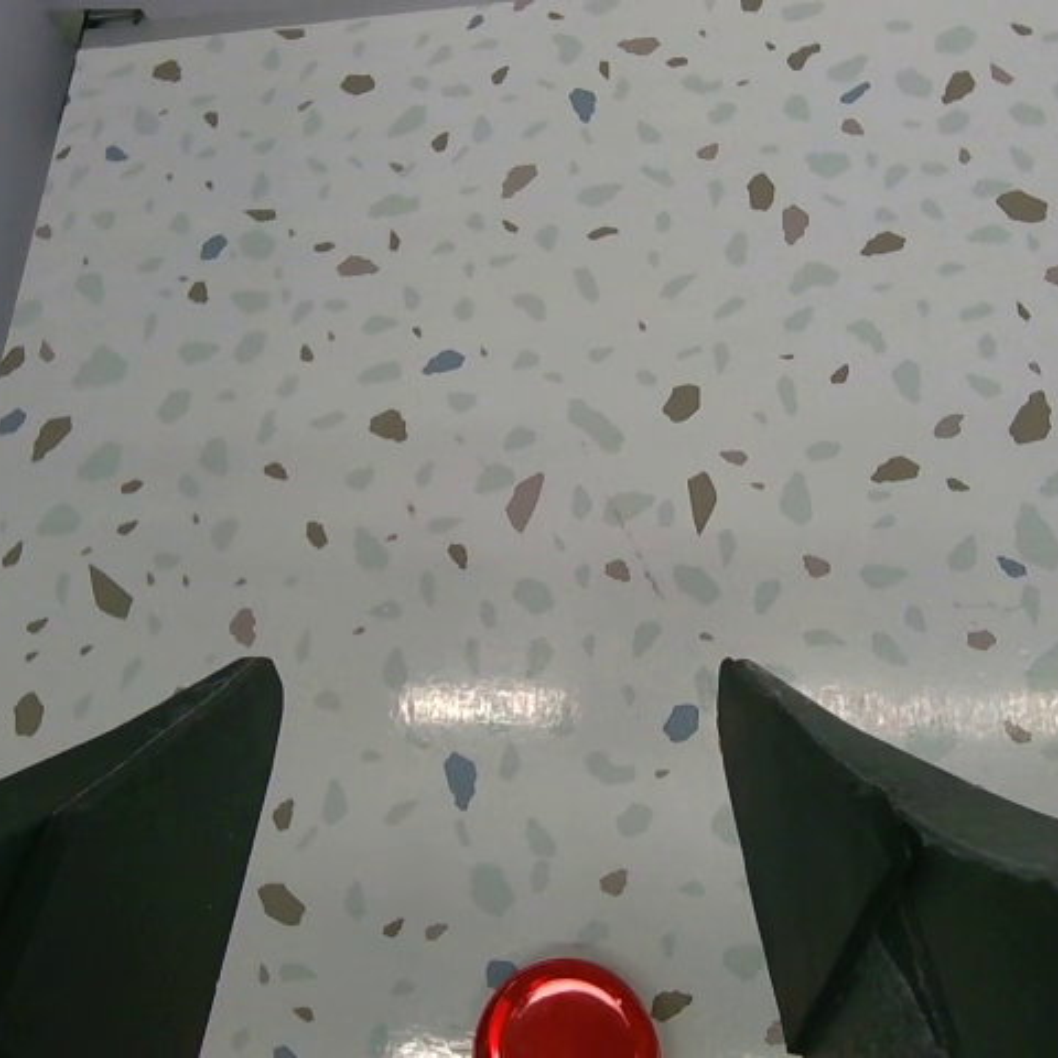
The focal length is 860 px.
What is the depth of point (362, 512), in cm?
37.8
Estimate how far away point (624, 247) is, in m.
0.399
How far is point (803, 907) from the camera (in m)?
0.102
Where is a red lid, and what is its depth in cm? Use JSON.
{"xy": [565, 1008], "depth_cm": 29.2}
